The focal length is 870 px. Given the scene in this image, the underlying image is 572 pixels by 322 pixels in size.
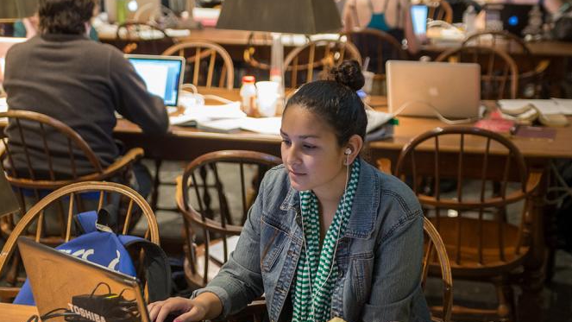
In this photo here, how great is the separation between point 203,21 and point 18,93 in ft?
11.6

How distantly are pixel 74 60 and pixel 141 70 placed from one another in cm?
62

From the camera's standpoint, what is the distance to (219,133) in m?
3.35

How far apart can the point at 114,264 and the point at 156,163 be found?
78.8 inches

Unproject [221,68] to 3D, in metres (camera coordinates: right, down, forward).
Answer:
(-0.47, -0.67, 6.28)

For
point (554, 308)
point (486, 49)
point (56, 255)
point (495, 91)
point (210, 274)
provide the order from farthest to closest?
1. point (495, 91)
2. point (486, 49)
3. point (554, 308)
4. point (210, 274)
5. point (56, 255)

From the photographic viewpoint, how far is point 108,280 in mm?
1385

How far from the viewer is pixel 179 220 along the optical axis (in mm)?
4357

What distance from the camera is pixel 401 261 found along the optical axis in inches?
69.4

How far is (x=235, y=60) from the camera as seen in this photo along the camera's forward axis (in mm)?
6006

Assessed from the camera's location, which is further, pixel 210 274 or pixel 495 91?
pixel 495 91

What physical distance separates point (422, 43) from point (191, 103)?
215cm

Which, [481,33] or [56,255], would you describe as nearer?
[56,255]

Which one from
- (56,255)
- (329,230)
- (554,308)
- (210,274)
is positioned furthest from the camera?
(554,308)

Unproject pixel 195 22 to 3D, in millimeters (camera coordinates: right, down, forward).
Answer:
(-645, -983, 6162)

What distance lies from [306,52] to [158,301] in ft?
12.3

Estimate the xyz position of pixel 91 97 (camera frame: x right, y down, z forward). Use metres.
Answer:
(-0.70, -0.23, 3.10)

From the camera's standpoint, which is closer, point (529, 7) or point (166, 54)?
point (166, 54)

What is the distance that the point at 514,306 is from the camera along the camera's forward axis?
3018 mm

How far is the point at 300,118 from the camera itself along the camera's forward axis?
1.78 metres

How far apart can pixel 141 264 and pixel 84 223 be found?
55cm

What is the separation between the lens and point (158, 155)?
3453 mm

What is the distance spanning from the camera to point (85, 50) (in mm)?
3105
